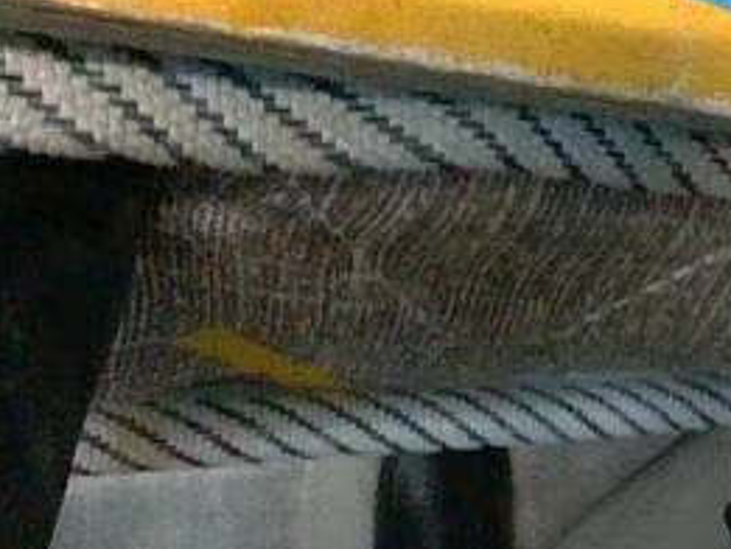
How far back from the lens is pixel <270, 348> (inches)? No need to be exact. 5 inches
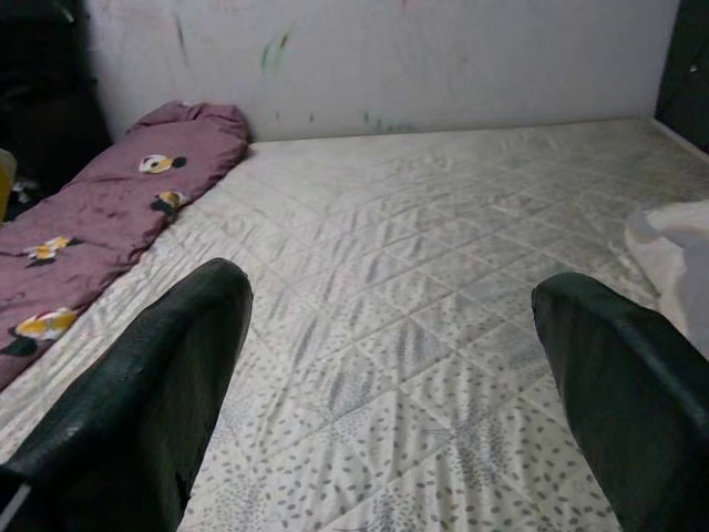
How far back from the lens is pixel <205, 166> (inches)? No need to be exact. 51 inches
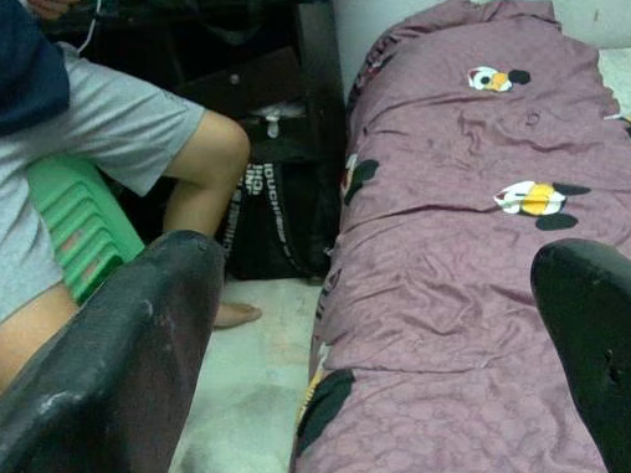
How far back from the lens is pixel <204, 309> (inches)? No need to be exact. 4 inches
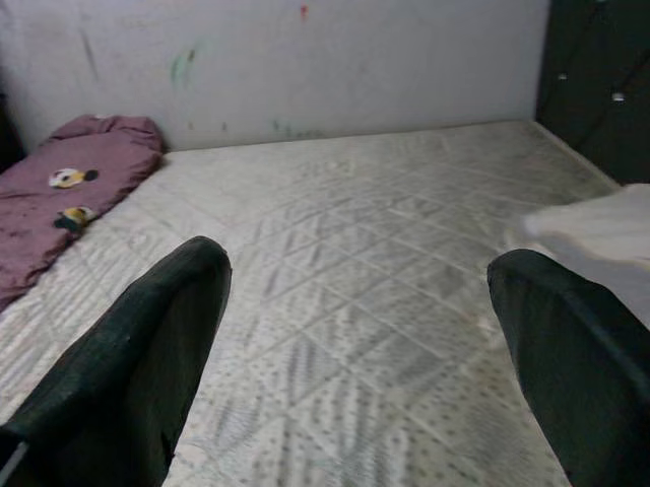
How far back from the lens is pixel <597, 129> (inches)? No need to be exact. 37 inches
